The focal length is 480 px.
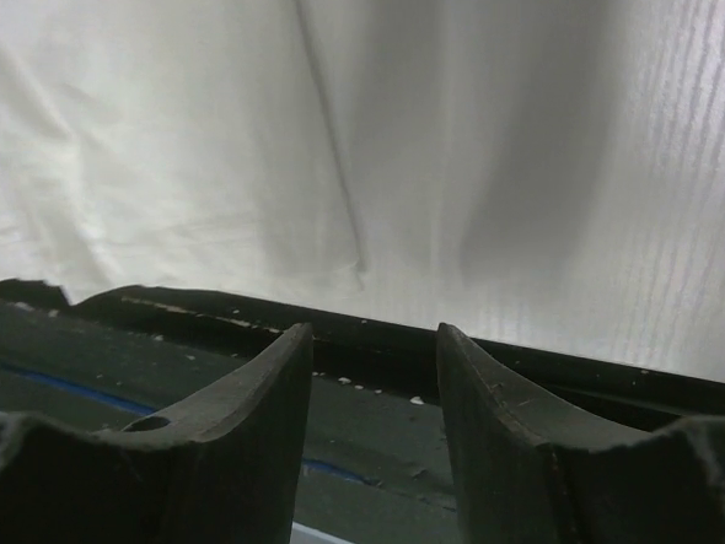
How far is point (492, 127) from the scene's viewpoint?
0.414 feet

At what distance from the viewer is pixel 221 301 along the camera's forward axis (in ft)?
0.730

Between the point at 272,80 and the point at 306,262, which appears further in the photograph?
the point at 306,262

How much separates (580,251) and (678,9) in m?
0.061

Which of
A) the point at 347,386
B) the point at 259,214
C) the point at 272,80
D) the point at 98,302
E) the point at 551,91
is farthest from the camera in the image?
the point at 98,302

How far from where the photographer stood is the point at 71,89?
0.177 meters

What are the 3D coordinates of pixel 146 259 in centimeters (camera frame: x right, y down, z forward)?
(-9.0, -0.5, 20.3)

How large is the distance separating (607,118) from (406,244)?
0.068 m

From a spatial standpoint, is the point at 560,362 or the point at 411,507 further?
the point at 411,507

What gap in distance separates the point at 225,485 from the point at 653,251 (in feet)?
0.391

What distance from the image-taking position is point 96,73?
0.169 m

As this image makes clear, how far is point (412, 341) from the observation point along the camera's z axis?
0.183m

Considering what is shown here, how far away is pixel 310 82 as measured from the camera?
0.457ft

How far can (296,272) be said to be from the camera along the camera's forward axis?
17.9 cm

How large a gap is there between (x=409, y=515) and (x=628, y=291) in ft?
0.503

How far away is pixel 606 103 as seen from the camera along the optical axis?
0.113 m

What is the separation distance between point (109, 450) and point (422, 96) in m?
0.114

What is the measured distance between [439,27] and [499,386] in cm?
8.7

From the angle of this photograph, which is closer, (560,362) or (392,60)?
(392,60)

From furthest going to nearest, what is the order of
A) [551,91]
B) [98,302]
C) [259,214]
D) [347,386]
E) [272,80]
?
1. [98,302]
2. [347,386]
3. [259,214]
4. [272,80]
5. [551,91]

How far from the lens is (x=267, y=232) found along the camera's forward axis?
6.88 inches

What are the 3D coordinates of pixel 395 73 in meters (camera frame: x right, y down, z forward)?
(0.009, -0.053, 0.129)

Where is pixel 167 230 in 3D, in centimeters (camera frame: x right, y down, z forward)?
(-7.7, -1.6, 19.1)
